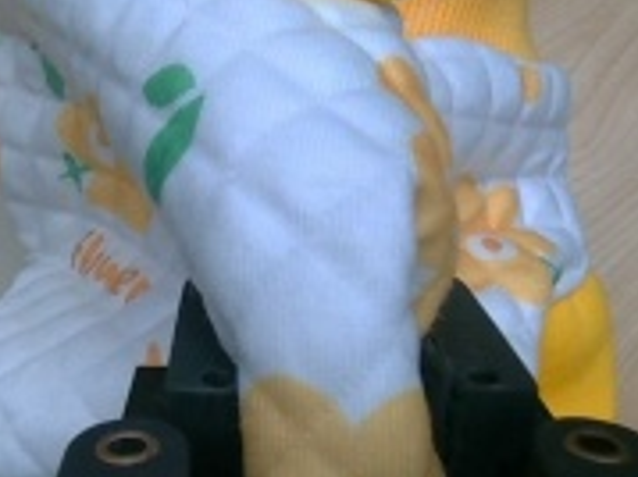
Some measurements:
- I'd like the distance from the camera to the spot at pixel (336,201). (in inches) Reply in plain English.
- 3.1 inches or so.
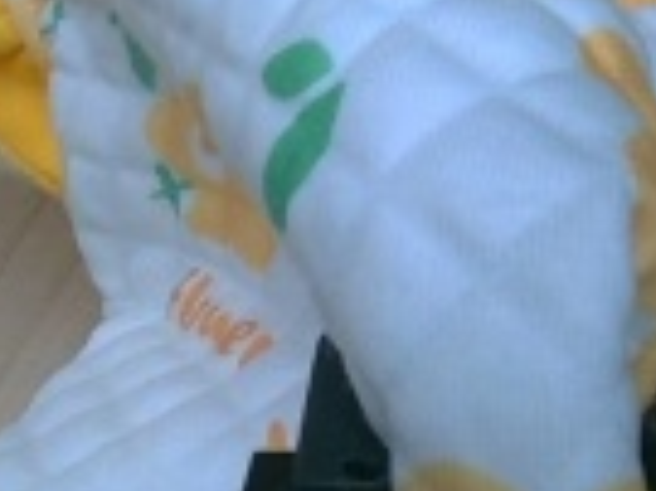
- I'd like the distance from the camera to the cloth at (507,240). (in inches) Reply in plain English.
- 3.0 inches or so.
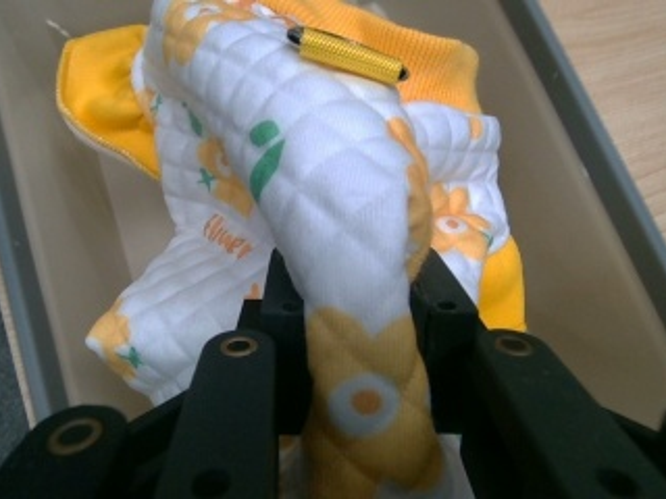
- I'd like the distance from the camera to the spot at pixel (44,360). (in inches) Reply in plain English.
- 4.8 inches or so.
